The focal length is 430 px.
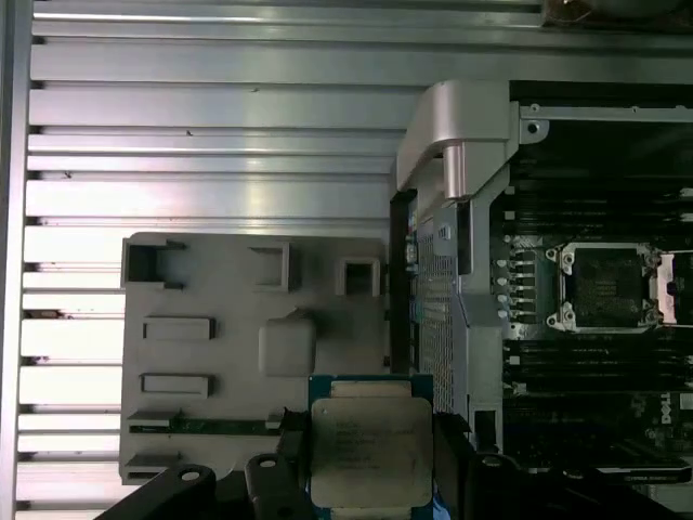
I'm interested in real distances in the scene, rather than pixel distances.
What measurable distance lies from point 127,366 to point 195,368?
0.187ft

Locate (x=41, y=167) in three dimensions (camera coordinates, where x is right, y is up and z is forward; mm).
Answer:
(-261, 85, 366)

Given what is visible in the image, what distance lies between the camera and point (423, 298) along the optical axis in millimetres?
302

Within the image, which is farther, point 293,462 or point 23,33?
point 23,33

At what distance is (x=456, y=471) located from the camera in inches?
4.66

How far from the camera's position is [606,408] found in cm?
35.2

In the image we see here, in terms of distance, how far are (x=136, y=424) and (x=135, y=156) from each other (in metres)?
0.222

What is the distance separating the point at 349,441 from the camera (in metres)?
0.150

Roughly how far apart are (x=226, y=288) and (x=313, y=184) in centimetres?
11.5

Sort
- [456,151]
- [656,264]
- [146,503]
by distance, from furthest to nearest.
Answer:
[656,264] → [456,151] → [146,503]

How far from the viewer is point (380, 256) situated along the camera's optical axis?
1.196ft

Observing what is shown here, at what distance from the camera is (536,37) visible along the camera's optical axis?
38.4 cm

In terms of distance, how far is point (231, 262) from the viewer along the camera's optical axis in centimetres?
36.0

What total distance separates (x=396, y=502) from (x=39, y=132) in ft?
1.345

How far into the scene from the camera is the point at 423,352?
30.0 centimetres

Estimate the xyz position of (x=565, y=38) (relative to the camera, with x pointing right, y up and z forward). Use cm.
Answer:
(20.1, 20.7, 38.5)

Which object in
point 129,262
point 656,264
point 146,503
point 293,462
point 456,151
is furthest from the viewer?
point 656,264

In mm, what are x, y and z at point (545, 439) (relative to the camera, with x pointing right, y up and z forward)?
(156, -135, 331)

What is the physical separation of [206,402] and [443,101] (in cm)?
29.3

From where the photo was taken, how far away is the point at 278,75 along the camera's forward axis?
37.4 centimetres

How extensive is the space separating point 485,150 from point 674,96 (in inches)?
3.85

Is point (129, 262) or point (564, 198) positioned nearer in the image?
point (129, 262)

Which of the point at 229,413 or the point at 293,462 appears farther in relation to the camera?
the point at 229,413
